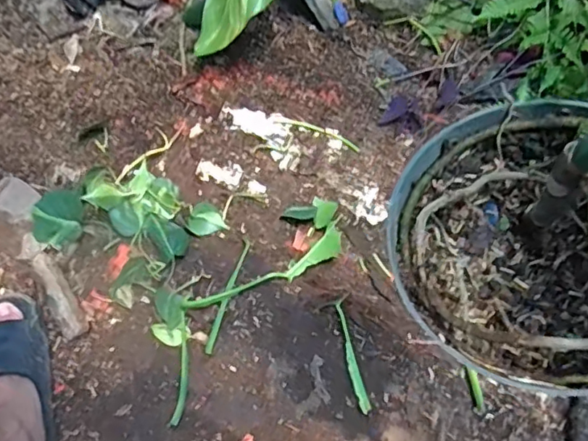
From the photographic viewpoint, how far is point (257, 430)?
2.248 feet

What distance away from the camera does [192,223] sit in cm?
78.6

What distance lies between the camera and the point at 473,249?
1.071ft

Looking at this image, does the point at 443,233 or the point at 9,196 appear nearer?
the point at 443,233

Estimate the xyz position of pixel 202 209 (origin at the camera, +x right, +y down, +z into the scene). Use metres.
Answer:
(-0.130, -0.016, 0.792)

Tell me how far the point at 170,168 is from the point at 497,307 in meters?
0.614

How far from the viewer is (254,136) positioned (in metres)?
0.863

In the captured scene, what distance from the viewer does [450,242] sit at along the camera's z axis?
33.0 centimetres

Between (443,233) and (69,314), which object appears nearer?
(443,233)

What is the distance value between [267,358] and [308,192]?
25.1 cm

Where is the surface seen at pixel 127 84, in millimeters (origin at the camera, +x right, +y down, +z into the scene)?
(-274, -223, 916)

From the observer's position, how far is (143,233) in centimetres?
76.8

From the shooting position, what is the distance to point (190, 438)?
674mm

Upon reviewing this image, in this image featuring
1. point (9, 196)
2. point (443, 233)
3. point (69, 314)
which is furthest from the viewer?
point (9, 196)

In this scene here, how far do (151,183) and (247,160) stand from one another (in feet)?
0.479

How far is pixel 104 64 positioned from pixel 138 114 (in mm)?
111

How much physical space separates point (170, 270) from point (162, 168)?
164 millimetres

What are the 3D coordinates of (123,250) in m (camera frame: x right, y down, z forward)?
(-0.232, 0.041, 0.763)

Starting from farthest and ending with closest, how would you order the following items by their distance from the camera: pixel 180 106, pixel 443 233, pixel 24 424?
pixel 180 106 → pixel 24 424 → pixel 443 233

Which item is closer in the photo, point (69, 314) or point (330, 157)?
point (69, 314)

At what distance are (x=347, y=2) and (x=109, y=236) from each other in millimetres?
579

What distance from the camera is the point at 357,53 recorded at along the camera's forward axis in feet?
3.117

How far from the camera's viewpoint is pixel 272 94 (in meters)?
0.896
